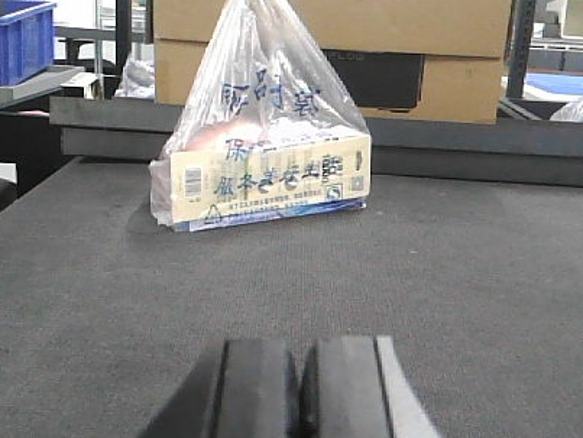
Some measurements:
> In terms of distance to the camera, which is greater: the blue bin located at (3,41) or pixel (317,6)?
the blue bin located at (3,41)
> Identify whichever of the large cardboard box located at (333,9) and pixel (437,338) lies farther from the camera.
the large cardboard box located at (333,9)
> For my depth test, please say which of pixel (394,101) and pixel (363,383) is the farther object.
pixel (394,101)
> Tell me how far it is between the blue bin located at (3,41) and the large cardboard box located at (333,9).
806 mm
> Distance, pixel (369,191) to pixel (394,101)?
144 mm
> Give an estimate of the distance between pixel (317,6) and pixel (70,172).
368 mm
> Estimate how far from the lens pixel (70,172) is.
874 mm
